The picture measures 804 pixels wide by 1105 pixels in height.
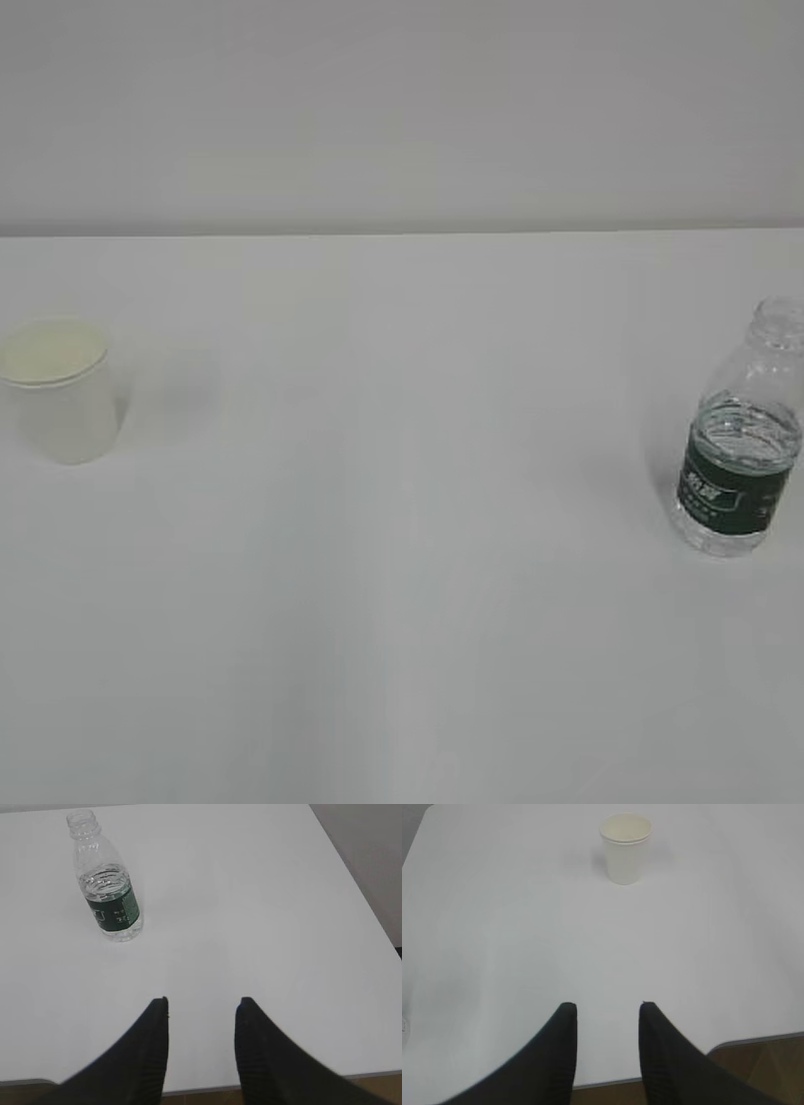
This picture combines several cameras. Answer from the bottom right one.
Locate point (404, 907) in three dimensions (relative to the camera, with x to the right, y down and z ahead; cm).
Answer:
(-30.1, -5.5, 47.3)

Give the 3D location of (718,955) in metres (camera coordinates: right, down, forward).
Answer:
(0.152, 0.014, 0.409)

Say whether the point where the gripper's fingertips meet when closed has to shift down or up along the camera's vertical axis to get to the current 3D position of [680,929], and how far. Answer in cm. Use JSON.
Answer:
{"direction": "up", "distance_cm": 5.2}

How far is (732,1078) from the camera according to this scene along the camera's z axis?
70mm

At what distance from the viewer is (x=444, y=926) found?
448 mm

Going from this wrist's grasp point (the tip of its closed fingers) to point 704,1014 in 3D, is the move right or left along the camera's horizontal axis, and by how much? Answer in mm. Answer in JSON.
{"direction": "right", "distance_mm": 115}

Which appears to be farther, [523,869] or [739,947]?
[523,869]

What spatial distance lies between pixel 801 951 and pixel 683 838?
28.3cm

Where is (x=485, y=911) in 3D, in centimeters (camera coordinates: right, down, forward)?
(-17.6, -4.8, 46.5)

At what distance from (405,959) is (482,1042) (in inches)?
6.71

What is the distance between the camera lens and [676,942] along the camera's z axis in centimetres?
42.3

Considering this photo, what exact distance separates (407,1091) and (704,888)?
0.462 m

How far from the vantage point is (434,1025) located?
356 millimetres

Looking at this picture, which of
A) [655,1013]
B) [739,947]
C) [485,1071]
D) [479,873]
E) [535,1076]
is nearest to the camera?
[535,1076]

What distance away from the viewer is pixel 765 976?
0.388 meters

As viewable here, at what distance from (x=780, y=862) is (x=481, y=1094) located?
58.4cm

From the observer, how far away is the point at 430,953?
0.419 meters

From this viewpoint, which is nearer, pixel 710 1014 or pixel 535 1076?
pixel 535 1076

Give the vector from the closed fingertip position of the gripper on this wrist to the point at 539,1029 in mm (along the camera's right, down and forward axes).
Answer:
(-74, 64, 231)

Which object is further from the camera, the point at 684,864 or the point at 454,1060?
the point at 684,864

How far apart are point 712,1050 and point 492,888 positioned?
1.292 feet

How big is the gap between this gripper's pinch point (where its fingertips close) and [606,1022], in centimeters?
24.1

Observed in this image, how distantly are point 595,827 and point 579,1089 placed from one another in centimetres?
46.7

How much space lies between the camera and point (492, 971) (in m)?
0.400

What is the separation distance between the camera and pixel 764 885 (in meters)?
0.488

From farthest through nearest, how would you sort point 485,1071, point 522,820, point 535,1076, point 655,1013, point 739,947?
point 522,820 → point 739,947 → point 485,1071 → point 655,1013 → point 535,1076

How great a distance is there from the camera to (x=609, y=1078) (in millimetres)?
318
